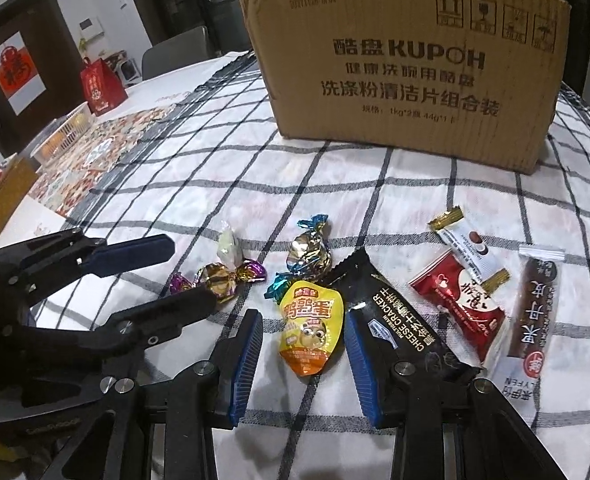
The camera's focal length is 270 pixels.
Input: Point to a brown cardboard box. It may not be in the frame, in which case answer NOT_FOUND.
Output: (x=406, y=82)
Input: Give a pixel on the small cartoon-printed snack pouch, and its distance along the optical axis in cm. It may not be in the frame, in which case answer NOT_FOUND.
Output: (x=311, y=332), 12.1 centimeters
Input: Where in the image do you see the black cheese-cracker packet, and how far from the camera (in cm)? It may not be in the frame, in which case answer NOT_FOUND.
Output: (x=397, y=314), 12.3 centimeters
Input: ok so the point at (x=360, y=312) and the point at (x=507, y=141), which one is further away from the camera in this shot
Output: The more distant is the point at (x=507, y=141).
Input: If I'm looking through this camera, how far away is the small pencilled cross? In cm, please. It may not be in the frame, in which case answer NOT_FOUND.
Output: NOT_FOUND
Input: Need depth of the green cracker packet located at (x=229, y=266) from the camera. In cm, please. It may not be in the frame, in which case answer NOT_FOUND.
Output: NOT_FOUND
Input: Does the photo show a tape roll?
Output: no
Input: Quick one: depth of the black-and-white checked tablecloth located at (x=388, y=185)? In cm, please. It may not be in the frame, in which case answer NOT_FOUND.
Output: I'd say 18.9 centimeters.
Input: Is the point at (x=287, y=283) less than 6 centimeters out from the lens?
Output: no
